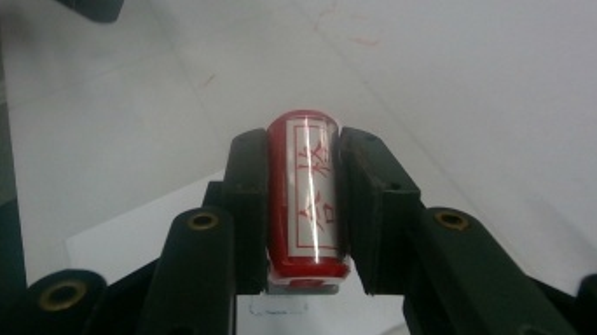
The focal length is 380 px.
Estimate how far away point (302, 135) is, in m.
0.095
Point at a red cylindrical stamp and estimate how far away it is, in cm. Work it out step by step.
Position in the image: (304, 239)
Edge pixels: (308, 110), (308, 288)
Size in the image = 288 - 110 = 178 px
True size ≈ 4.3 cm
Distance from the camera = focal length * true size / size in the image = 380 * 4.3 / 178 = 9.2 cm
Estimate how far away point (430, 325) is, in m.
0.066
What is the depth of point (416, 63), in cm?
23.0
